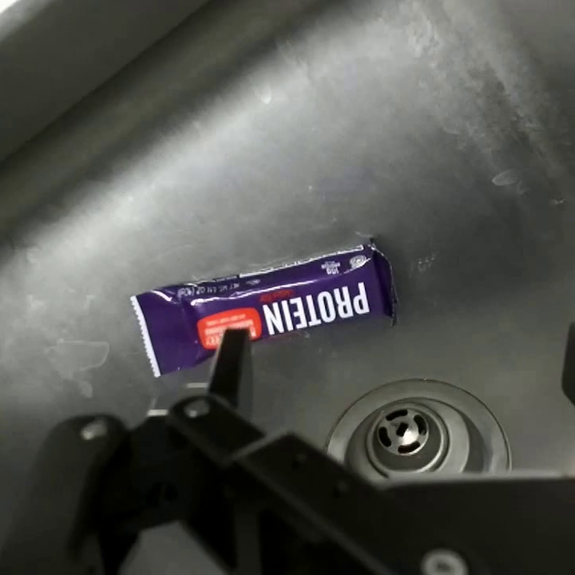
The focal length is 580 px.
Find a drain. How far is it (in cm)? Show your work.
Pixel: (418, 428)
Edges: (330, 433), (497, 422)
Span in pixels = √((497 - 330)² + (433 - 422)²) = 167 px
True span ≈ 10.2 cm
Depth = focal length · true span / span in pixels = 580 · 10.2 / 167 = 35.4 cm
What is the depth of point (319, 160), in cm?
31.9
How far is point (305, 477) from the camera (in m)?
0.087
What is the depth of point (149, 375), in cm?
34.2
